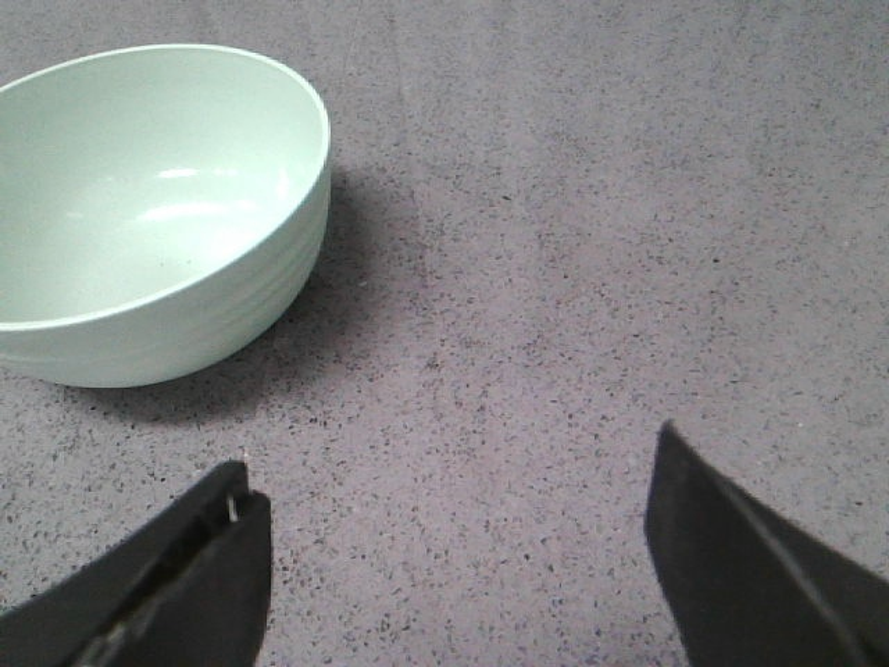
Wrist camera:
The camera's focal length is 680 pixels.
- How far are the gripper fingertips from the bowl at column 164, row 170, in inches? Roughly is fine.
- 13 inches
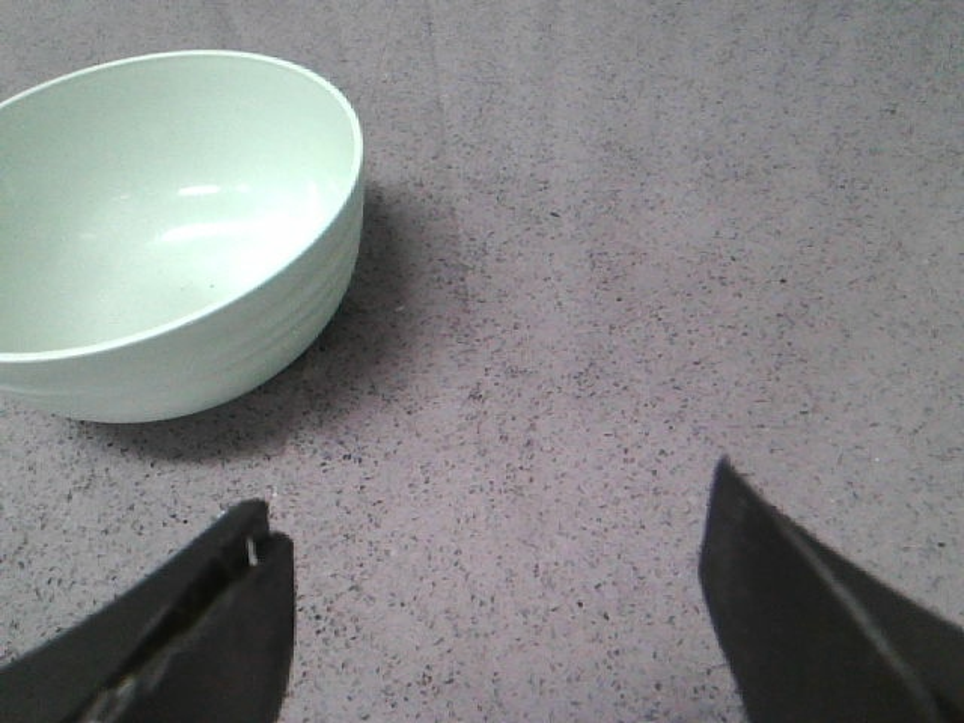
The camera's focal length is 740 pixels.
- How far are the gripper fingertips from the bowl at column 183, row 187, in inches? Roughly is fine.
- 13 inches
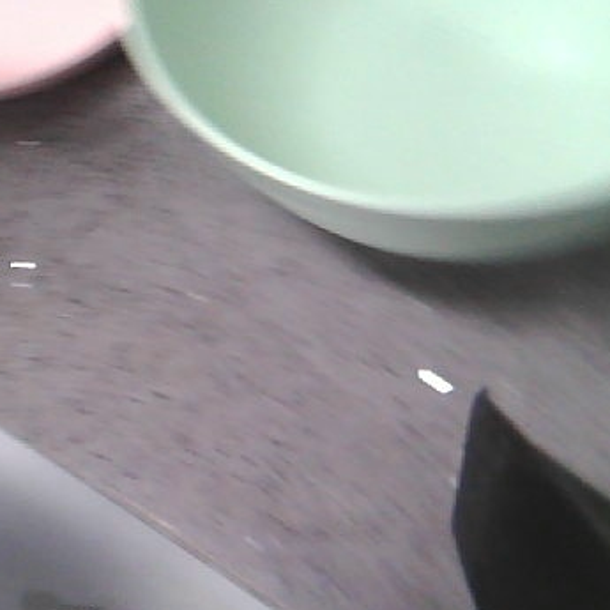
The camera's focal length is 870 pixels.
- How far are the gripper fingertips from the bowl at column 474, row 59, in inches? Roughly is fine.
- 10 inches
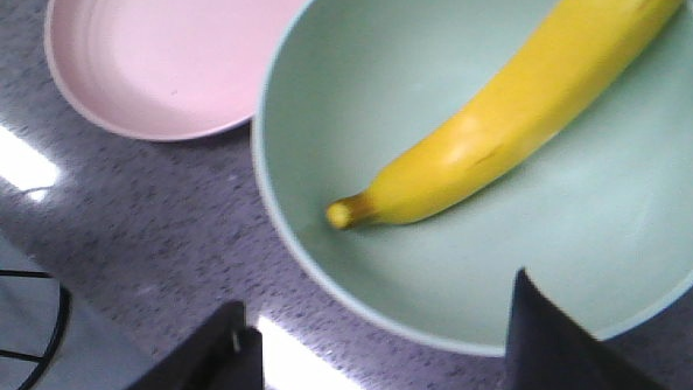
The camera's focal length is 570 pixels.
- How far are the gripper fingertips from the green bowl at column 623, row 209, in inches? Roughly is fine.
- 8 inches
